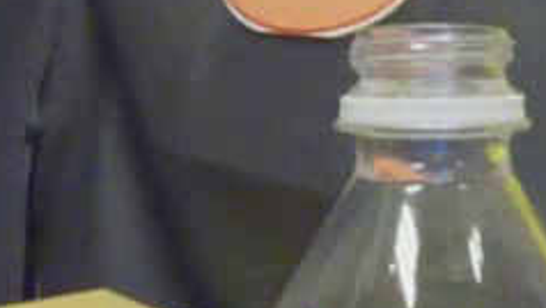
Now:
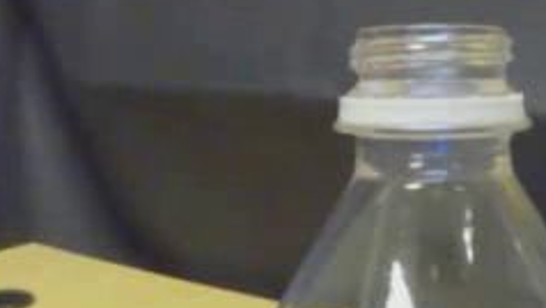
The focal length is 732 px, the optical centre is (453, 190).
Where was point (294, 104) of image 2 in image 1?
hidden
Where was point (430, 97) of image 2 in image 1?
moved
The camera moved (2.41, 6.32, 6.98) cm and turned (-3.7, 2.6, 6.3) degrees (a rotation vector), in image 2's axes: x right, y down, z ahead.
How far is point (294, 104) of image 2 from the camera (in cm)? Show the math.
Match in image 1: hidden, so can't triangulate
Depth by eye ~ 56.3 cm
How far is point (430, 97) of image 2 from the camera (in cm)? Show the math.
Match in image 1: it moved, so can't triangulate
Depth by eye ~ 11.1 cm
